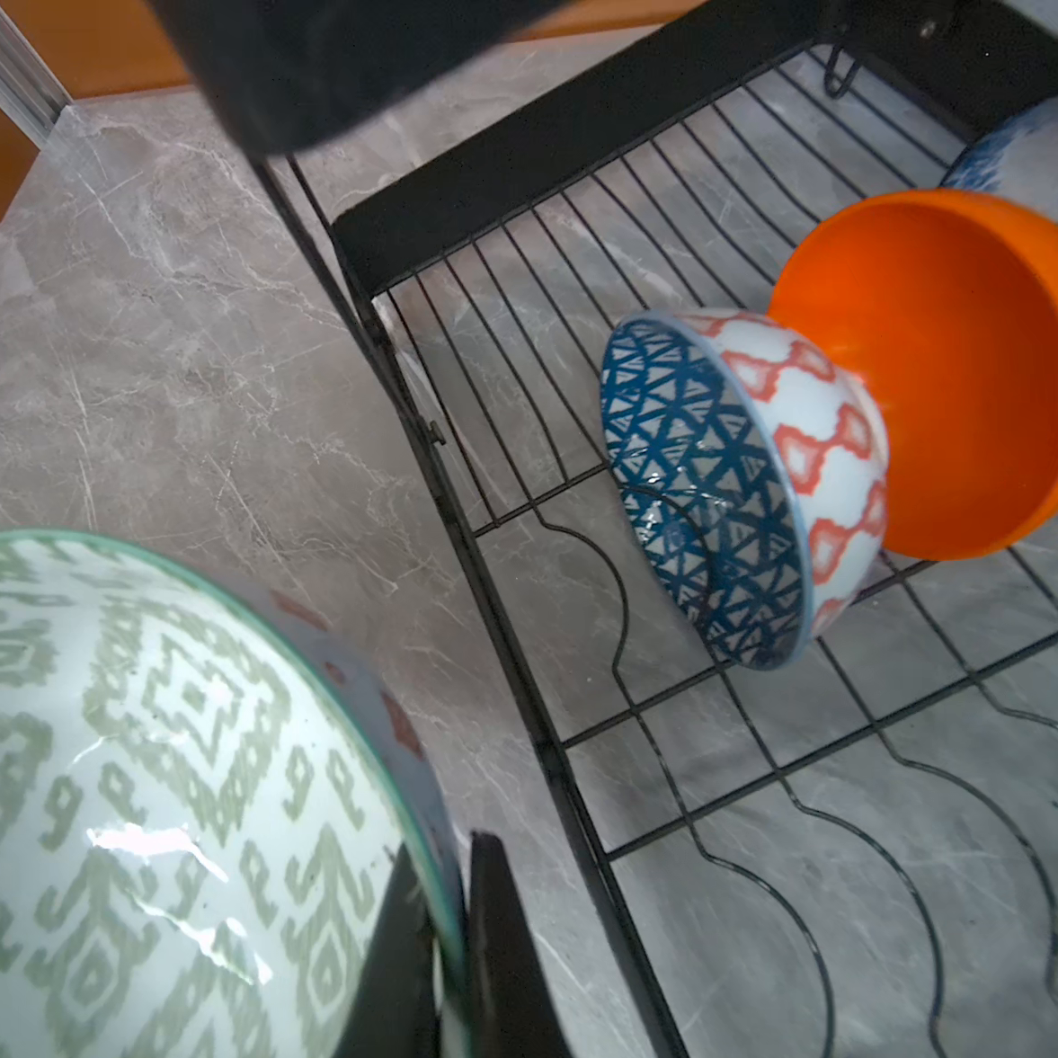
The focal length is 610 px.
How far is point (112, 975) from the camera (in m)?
0.124
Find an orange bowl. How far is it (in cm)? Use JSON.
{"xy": [942, 289], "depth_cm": 18.8}
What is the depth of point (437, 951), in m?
0.072
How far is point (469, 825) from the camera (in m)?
0.250
